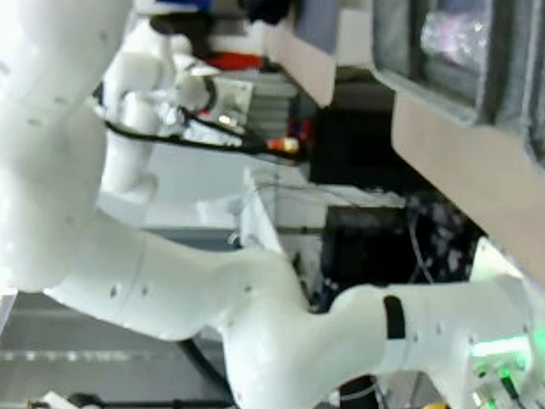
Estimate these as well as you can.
[request] Give me the direct distance from the surface at x=333, y=208 to the surface at x=244, y=50. (Unit: m) Number only.
[reply] 3.36
[request] distance camera the surface at x=172, y=21
(Unit: m) Number only.
[reply] 5.76
[request] Is the surface at x=463, y=257 more than 2 metres from where the picture was taken? Reply YES or NO.
[reply] YES
[request] How far would I have to move to get from the surface at x=463, y=257 to the surface at x=523, y=13 in a straight line, in m? Number only.
[reply] 2.19
[request] How far does the surface at x=354, y=16 lie from the point of view of this shot, in m? Number only.
[reply] 1.75
[request] Give the 3D distance separating the surface at x=354, y=16 and the surface at x=489, y=265. (Unit: m) Number only.
[reply] 1.06
[request] How far is the surface at x=244, y=50 from where the picture was taken, in m? Number only.
[reply] 5.95
